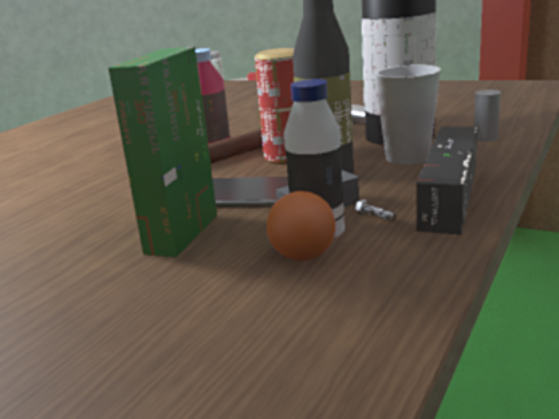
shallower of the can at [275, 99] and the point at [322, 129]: The point at [322, 129].
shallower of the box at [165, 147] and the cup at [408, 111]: The box.
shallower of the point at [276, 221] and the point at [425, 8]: The point at [276, 221].
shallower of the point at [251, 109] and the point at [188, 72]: The point at [188, 72].
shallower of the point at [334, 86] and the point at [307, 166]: The point at [307, 166].
